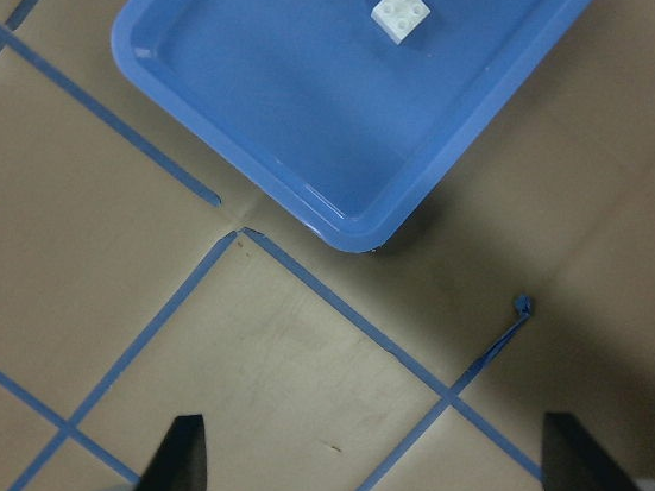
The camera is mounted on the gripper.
The separation between the fingertips and the blue tray at pixel (247, 32) measures 370 mm.
